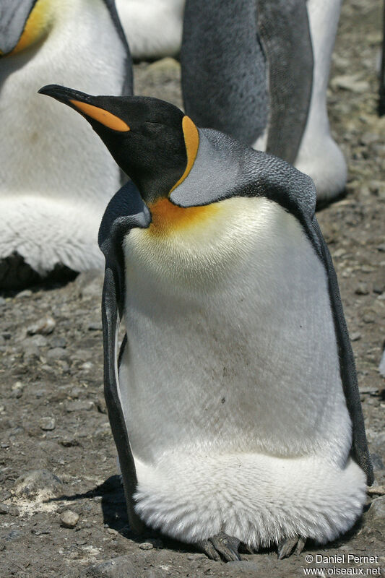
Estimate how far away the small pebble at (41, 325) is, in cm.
866.4
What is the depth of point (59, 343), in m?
8.367
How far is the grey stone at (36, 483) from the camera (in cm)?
578.9
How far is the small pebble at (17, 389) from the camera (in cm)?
746.3
